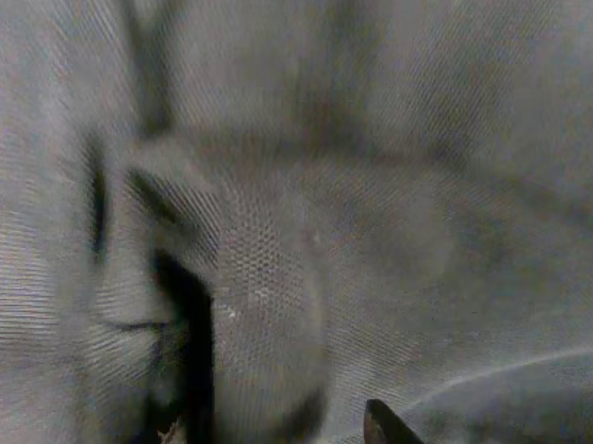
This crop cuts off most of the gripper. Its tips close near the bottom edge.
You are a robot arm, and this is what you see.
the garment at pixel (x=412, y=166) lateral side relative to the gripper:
right
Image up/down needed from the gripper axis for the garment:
up
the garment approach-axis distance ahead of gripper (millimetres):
39
